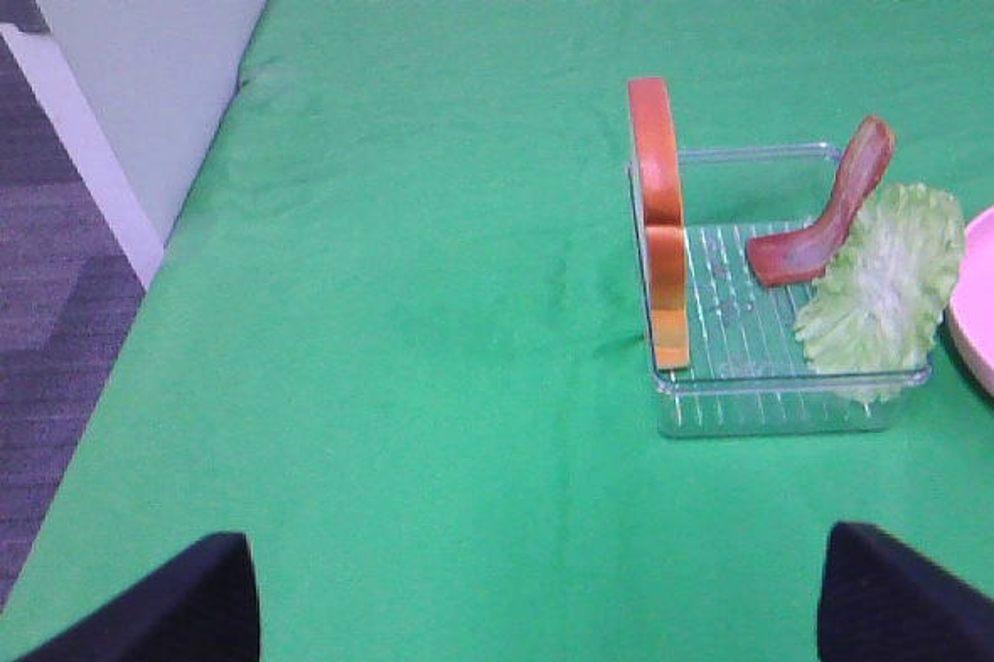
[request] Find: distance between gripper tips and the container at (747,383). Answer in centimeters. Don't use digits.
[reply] thirty centimetres
